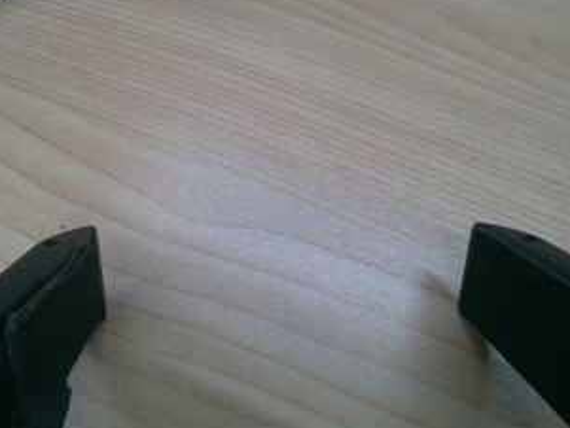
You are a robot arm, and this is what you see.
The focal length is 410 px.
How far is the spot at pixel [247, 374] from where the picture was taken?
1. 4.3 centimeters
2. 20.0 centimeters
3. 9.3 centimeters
3
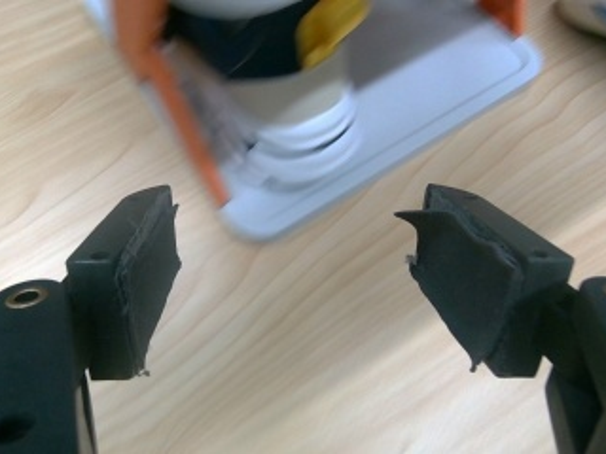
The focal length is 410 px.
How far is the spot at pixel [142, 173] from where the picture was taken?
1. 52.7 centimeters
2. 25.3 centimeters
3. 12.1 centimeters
2
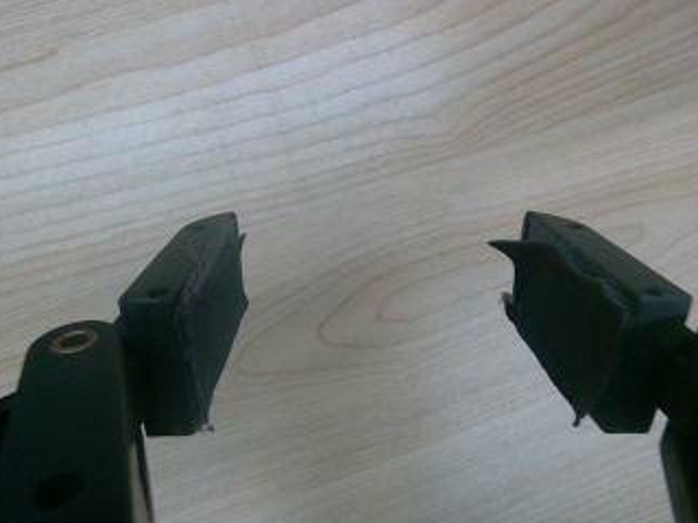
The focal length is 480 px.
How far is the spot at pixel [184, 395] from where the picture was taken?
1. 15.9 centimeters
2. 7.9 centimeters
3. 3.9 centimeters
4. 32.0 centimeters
2
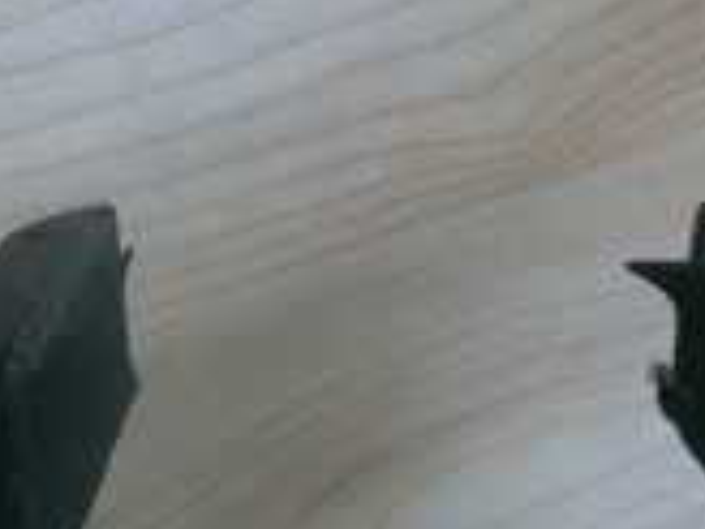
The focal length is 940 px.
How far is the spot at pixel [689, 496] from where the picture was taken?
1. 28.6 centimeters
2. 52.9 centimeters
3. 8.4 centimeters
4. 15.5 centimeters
4
